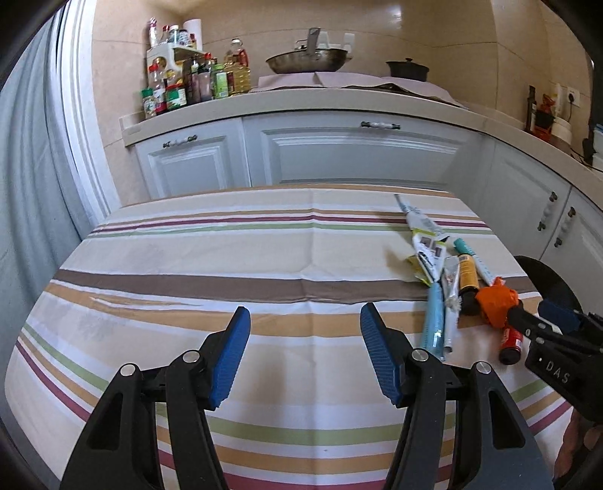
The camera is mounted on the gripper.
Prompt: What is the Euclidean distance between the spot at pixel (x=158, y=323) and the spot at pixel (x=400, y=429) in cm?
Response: 21.8 cm

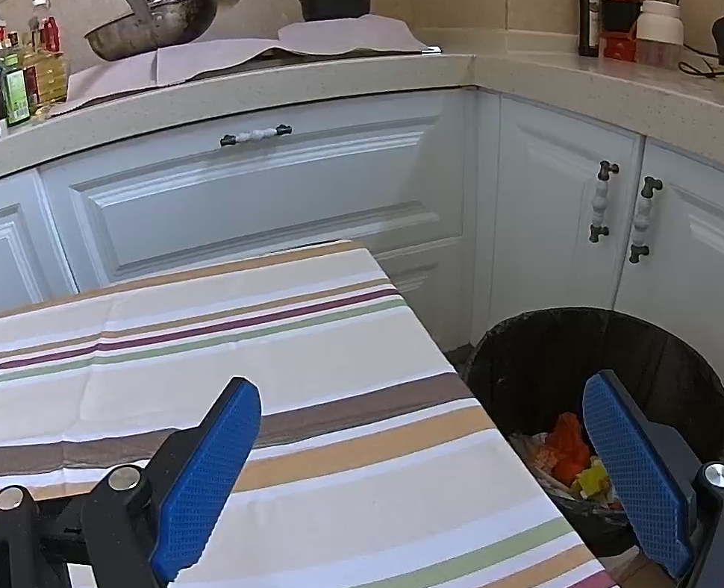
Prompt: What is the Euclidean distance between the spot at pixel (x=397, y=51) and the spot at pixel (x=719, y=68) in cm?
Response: 65.8 cm

